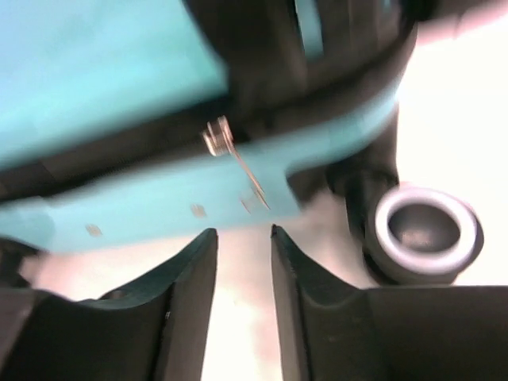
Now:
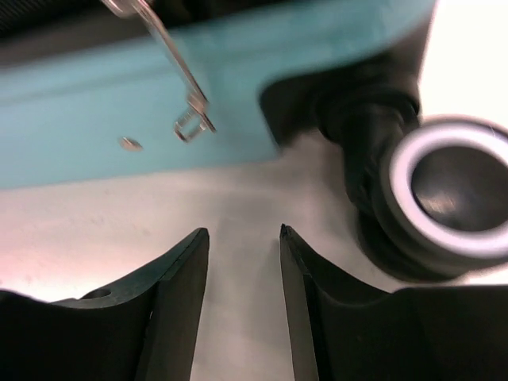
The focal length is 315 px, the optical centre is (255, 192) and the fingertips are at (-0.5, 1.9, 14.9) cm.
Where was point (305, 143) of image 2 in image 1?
[324, 206]
